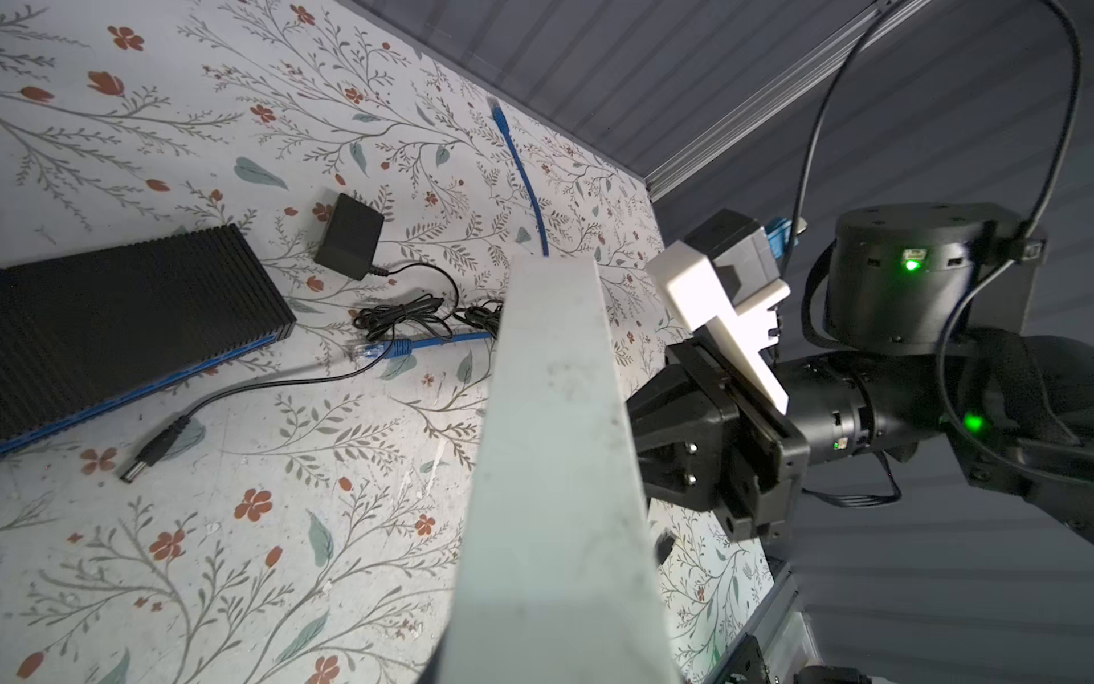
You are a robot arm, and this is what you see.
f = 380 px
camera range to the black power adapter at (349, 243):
281mm
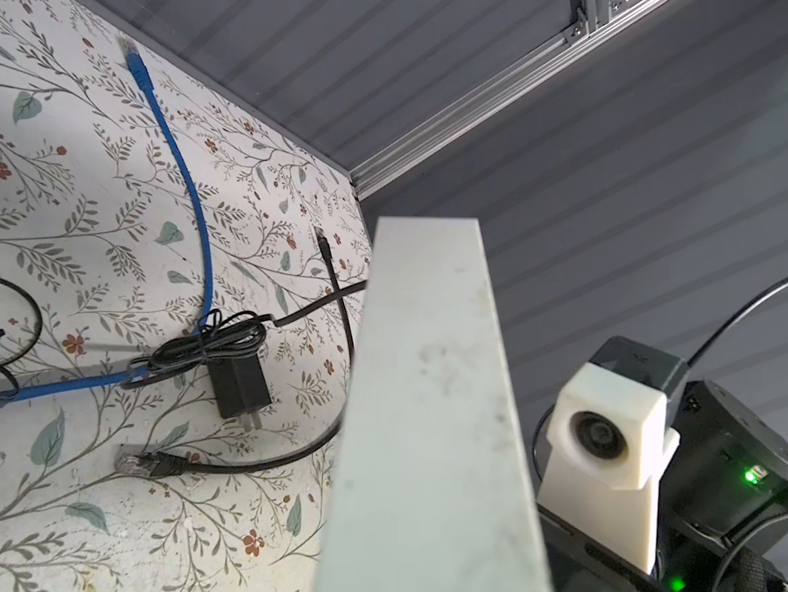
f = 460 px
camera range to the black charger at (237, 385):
364mm
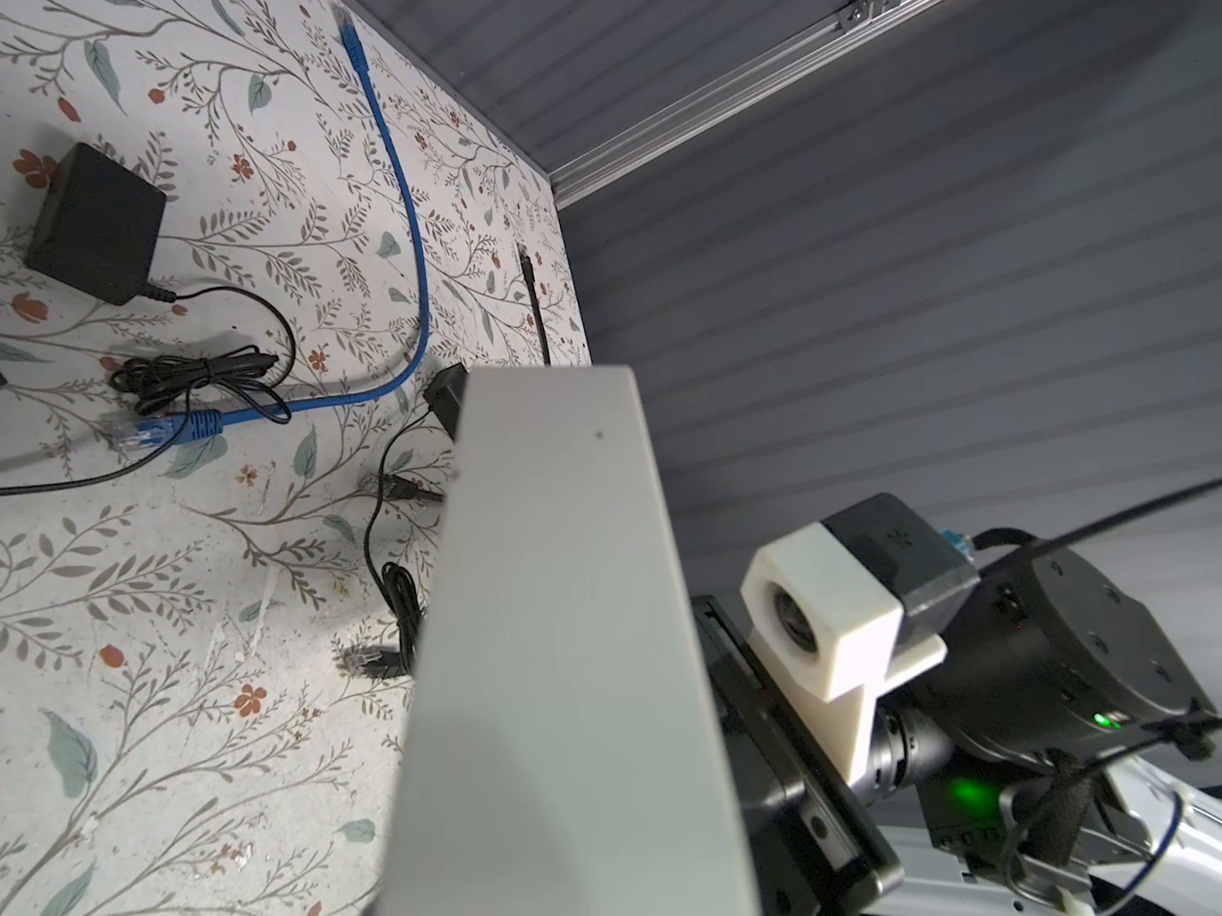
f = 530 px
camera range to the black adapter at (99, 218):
219mm
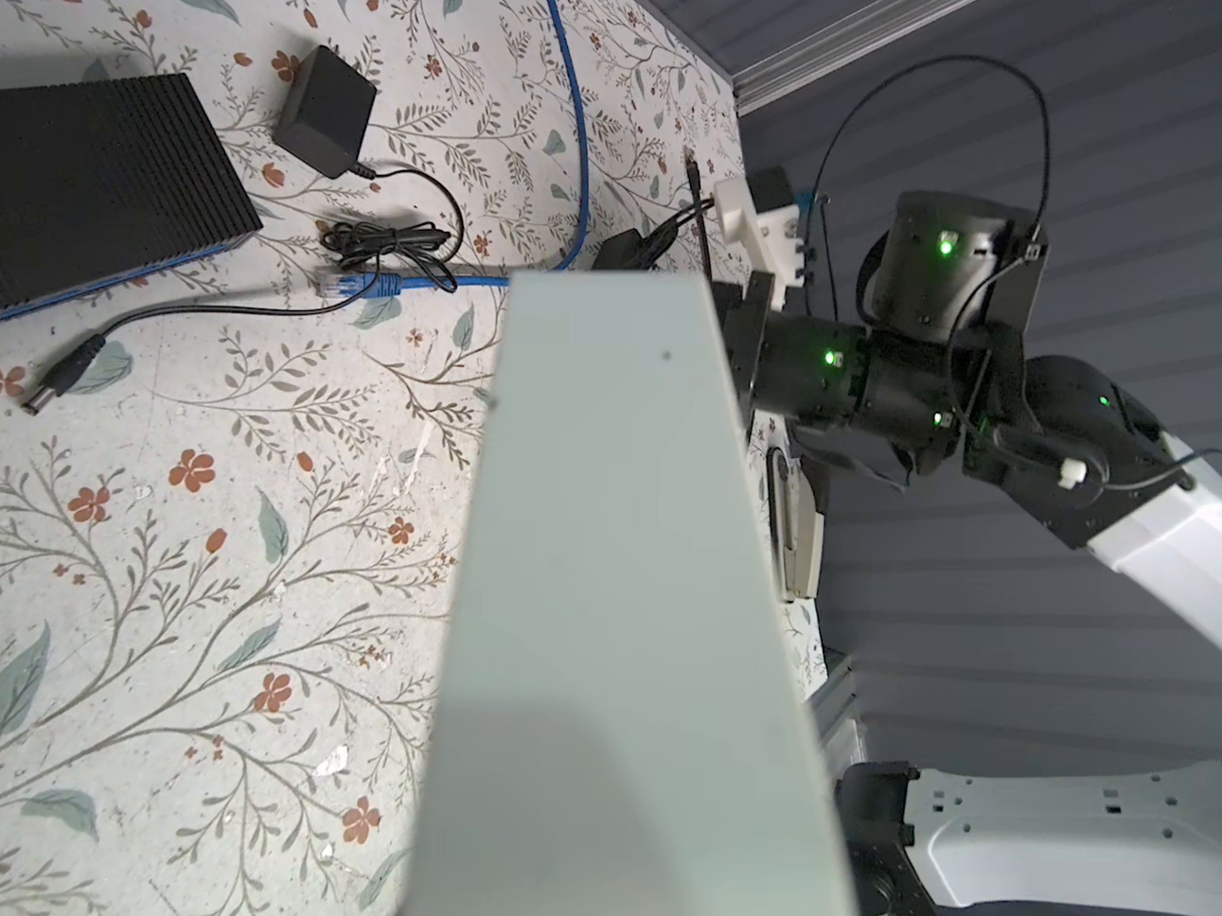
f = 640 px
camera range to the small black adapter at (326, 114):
320mm
